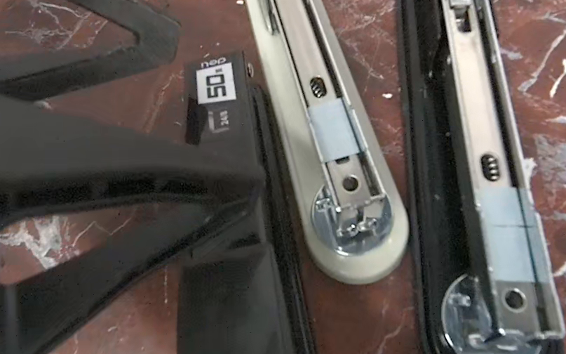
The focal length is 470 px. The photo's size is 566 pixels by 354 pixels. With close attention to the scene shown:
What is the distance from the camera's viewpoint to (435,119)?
18.2 centimetres

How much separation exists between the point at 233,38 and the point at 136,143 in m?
0.143

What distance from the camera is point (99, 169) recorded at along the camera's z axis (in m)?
0.077

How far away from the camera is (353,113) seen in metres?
0.162

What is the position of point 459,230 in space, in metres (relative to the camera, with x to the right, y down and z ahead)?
(0.059, 0.016, 0.166)

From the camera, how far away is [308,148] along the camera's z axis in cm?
18.4

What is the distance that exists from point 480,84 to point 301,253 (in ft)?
0.273

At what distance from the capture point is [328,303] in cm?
17.2

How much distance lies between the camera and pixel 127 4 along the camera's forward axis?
5.54 inches

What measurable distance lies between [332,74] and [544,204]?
86mm

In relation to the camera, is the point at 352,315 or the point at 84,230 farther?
the point at 84,230

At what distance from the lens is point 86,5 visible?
135 millimetres

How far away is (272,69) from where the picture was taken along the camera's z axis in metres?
0.200

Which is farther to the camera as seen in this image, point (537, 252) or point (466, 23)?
point (466, 23)

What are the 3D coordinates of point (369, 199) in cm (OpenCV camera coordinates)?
(2.6, 0.6, 15.0)

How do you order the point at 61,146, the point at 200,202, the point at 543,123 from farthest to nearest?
the point at 543,123, the point at 200,202, the point at 61,146

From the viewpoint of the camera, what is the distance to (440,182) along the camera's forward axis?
0.571 ft

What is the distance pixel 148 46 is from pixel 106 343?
10.2cm

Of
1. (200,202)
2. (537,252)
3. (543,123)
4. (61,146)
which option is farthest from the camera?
(543,123)

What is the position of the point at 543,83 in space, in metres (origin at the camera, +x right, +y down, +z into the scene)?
(0.102, -0.035, 0.192)

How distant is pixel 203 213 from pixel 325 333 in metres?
0.076

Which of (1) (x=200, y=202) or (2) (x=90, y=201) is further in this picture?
(1) (x=200, y=202)

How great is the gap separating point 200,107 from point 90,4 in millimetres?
46
